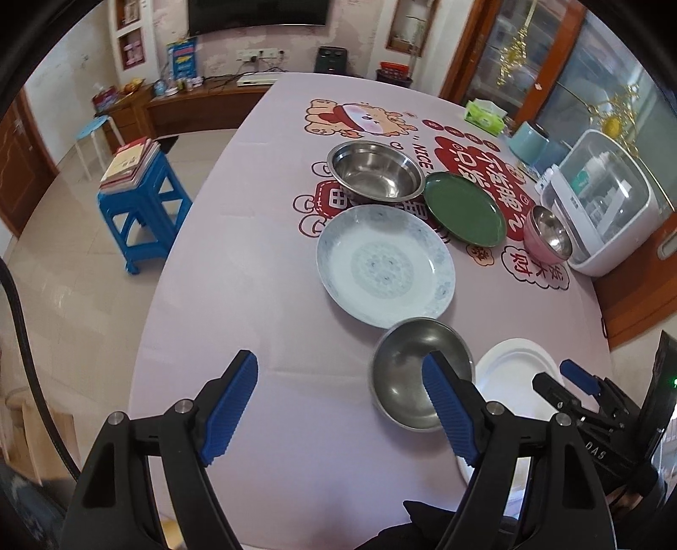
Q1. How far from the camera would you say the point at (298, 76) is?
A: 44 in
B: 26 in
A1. B: 26 in

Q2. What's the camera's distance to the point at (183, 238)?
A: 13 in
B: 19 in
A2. A: 13 in

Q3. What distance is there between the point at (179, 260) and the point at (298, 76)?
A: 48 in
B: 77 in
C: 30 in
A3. C: 30 in

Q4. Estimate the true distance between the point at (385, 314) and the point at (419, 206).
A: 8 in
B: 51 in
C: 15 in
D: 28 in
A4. A: 8 in

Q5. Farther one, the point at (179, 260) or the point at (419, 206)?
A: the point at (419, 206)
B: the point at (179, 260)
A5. A: the point at (419, 206)

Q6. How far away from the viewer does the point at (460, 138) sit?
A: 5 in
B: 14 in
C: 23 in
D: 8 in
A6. C: 23 in

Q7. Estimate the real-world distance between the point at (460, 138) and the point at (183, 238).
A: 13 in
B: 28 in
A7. B: 28 in

